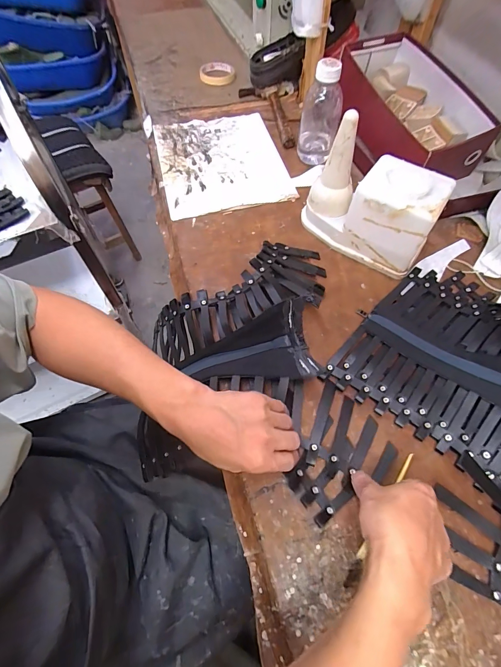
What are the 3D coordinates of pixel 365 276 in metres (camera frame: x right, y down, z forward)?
(0.181, -0.090, 0.517)

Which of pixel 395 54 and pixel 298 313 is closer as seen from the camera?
pixel 298 313

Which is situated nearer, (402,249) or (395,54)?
(402,249)

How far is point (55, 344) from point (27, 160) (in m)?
0.32

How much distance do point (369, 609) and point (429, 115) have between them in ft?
2.39

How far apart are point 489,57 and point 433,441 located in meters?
0.71

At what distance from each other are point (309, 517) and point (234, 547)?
19.1 centimetres

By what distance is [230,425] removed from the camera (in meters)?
0.31

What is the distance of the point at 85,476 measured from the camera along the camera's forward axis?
15.79 inches

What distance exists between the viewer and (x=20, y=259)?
1.784 feet

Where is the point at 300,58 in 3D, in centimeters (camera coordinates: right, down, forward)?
(11.1, -60.5, 72.3)

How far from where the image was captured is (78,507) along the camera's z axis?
0.35m

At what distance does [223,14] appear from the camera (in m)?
1.01

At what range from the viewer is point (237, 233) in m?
0.56

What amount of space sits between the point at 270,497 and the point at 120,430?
23.5 centimetres

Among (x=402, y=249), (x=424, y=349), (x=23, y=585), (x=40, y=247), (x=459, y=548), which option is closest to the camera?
(x=23, y=585)

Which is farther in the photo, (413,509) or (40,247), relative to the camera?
(40,247)

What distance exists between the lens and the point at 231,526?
0.49m

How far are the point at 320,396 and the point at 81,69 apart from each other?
2102mm

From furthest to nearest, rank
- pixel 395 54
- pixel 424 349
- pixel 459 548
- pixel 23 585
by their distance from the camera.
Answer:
1. pixel 395 54
2. pixel 424 349
3. pixel 459 548
4. pixel 23 585

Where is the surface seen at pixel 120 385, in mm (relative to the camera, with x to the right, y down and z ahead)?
(-128, 52, 324)

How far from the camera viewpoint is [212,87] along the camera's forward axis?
806mm

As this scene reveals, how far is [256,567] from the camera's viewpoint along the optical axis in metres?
0.39
